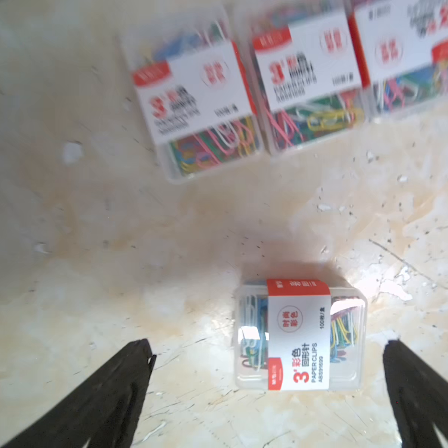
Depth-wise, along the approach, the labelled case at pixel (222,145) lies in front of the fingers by 61 mm.
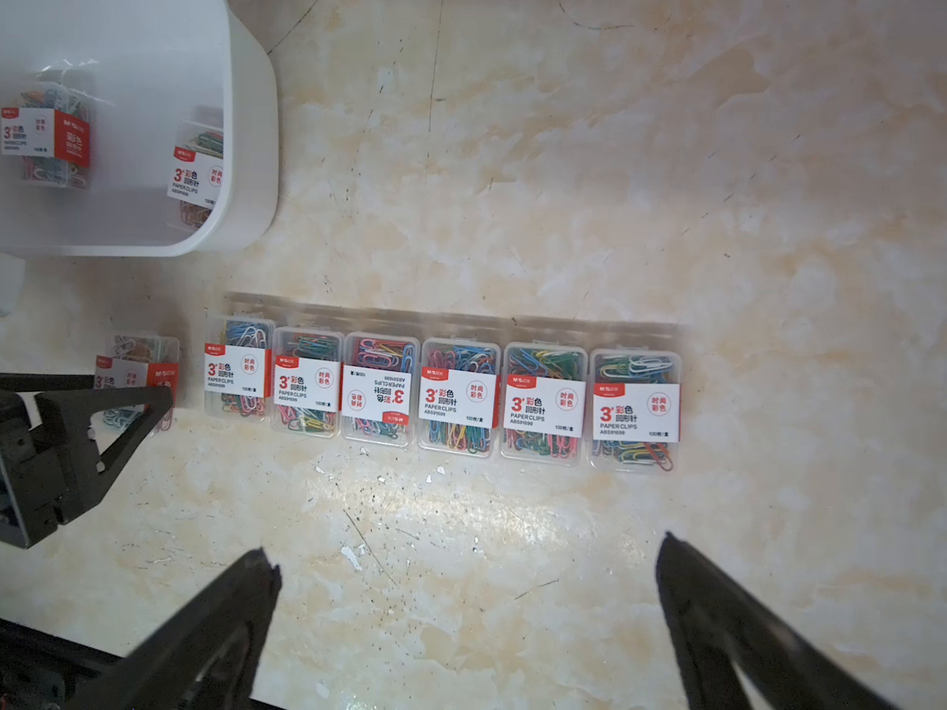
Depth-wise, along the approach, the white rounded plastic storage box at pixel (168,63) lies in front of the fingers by 289 mm.
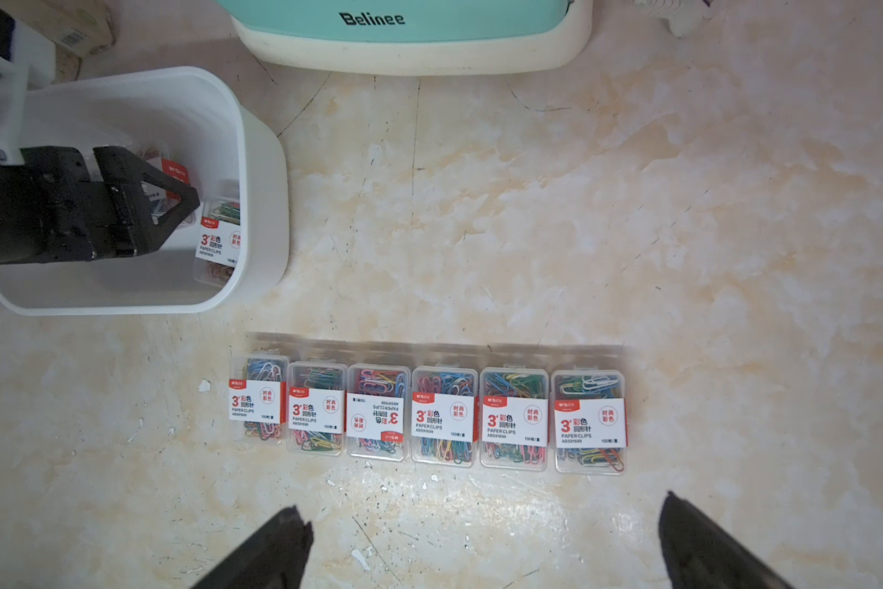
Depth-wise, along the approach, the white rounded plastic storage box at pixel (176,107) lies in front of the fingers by 272 mm.
